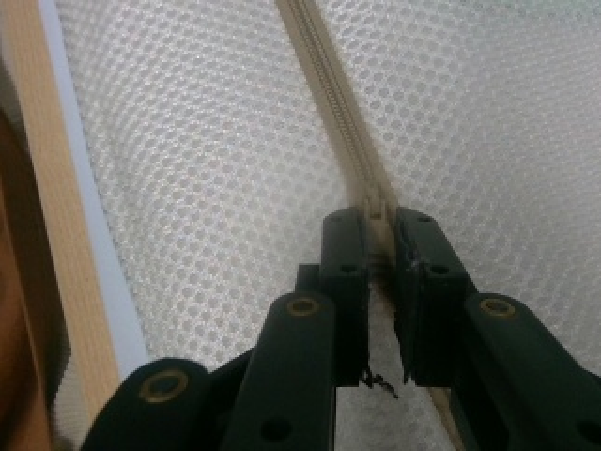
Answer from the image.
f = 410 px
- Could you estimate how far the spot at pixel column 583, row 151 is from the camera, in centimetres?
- 12.0 centimetres
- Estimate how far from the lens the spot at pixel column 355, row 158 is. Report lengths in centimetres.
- 11.1 centimetres
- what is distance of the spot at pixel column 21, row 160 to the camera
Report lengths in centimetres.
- 21.6 centimetres
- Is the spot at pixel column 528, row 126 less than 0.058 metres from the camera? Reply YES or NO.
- NO
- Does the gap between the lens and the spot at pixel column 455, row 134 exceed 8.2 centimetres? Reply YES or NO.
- YES
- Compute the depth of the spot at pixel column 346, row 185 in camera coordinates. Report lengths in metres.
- 0.108 metres
